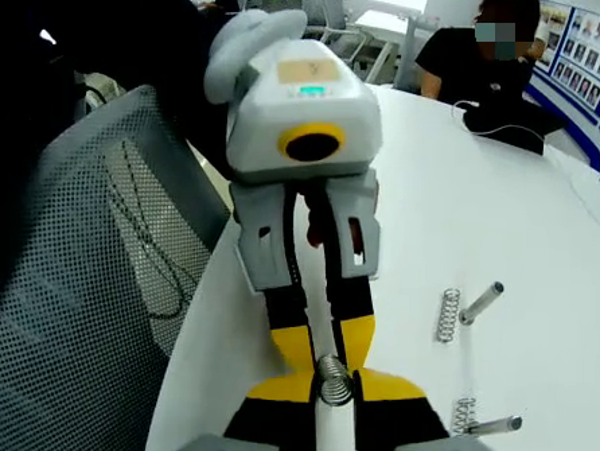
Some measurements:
- Let me know the depth of the spot at column 509, row 346. Answer in centimetres. Use a full sentence.
- From where the picture was taken, the spot at column 509, row 346 is about 20.1 cm away.
- Let me know the depth of the spot at column 257, row 175. Answer in centimetres. Use a full sentence.
- From where the picture was taken, the spot at column 257, row 175 is about 14.6 cm away.
- Let me know the depth of the spot at column 190, row 341. Answer in centimetres. Use a full sentence.
- From where the picture was taken, the spot at column 190, row 341 is about 20.9 cm away.
- Let me know the depth of the spot at column 437, row 389. Answer in centimetres. Use a full sentence.
- From where the picture was taken, the spot at column 437, row 389 is about 18.2 cm away.
- Let me know the depth of the spot at column 483, row 136. Answer in centimetres. Use a full sentence.
- From where the picture was taken, the spot at column 483, row 136 is about 48.6 cm away.
- Let me know the depth of the spot at column 386, row 284. Answer in centimetres. Use a full sentence.
- From where the picture was taken, the spot at column 386, row 284 is about 25.0 cm away.
- Give me the range from the camera to the spot at column 281, row 220. Answer in centimetres. Use a full sentence.
- The range from the camera to the spot at column 281, row 220 is 15.5 cm.
